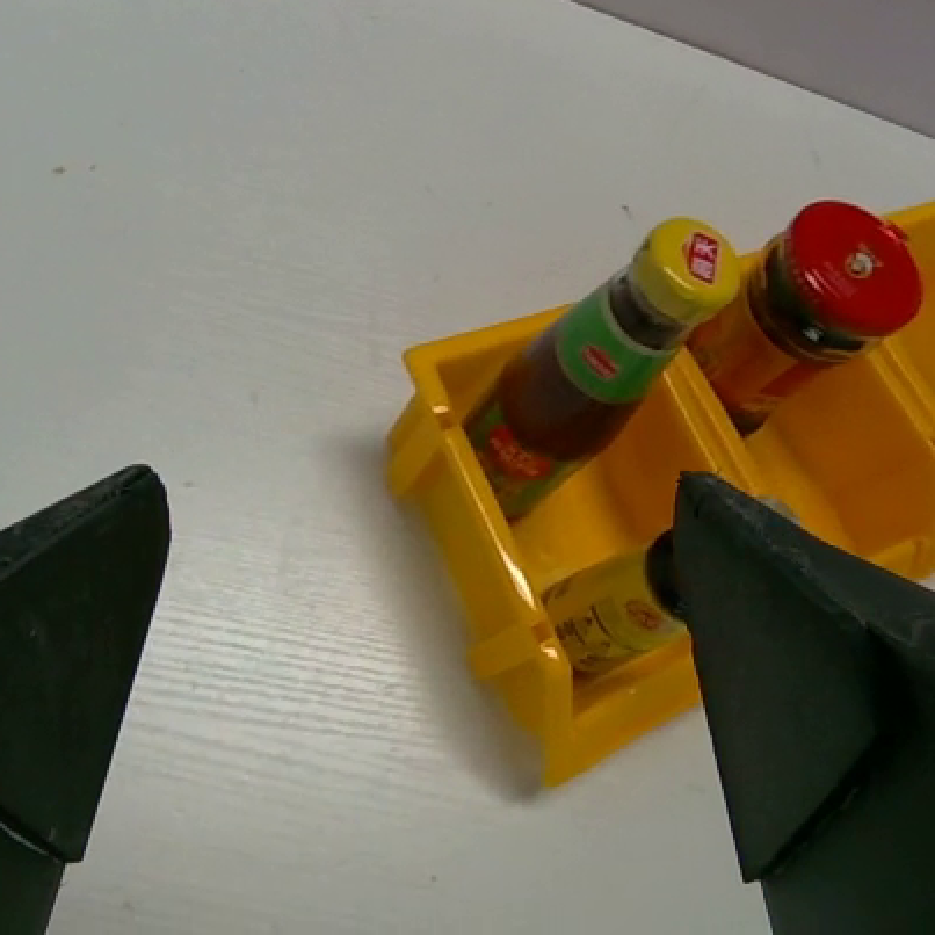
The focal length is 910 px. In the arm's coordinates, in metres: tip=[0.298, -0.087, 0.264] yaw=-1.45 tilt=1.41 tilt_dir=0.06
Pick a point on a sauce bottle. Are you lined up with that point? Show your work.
Sauce bottle: at (588, 377)
Going straight down, the gripper lands at: (224, 730)
Gap right in the picture ≈ 0.096 m
Gap up in the picture ≈ 0.102 m
Picture right, in the arm's axes = (cos(yaw), sin(yaw)) = (cos(-1.45), sin(-1.45)) = (0.121, -0.993)
Picture up, in the arm's axes = (-sin(yaw), cos(yaw)) = (0.993, 0.121)
Move = gap right * picture right + gap up * picture up = 0.096 * (0.121, -0.993) + 0.102 * (0.993, 0.121) = (0.113, -0.083) m
Target = tip + move = (0.298, -0.087) + (0.113, -0.083) = (0.411, -0.170) m
Distance to move = sqrt(0.113^2 + (-0.083)^2) = 0.140 m
Lined up (within 0.02 m)? 0.140 >= 0.02, so no
